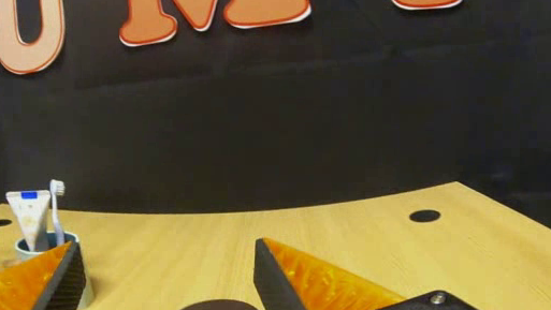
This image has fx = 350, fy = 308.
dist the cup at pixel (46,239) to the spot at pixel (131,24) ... 49.2 centimetres
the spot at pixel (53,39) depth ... 61.3 centimetres
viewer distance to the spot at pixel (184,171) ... 67.8 centimetres
